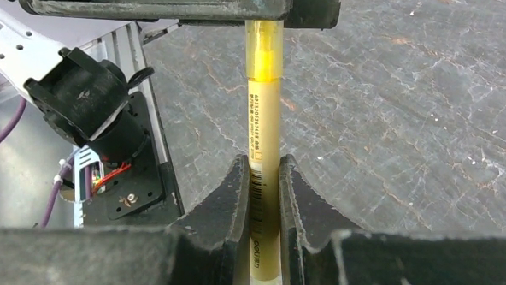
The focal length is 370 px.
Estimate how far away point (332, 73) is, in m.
0.477
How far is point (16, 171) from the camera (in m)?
0.522
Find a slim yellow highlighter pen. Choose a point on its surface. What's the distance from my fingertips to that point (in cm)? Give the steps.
Where the fingertips would meet: at (266, 161), depth ~ 15.0 cm
Slim yellow highlighter pen: at (263, 31), depth ~ 11.6 cm
Ahead = object depth - fingertip depth = 11.6 - 15.0 = -3.4 cm
Right of the fingertips ~ -0.1 cm
Down from the fingertips ~ -4.5 cm
Distance = sqrt(ahead**2 + right**2 + down**2) = sqrt((-3.4)**2 + (-0.1)**2 + (-4.5)**2) = 5.6 cm
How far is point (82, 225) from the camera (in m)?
0.428
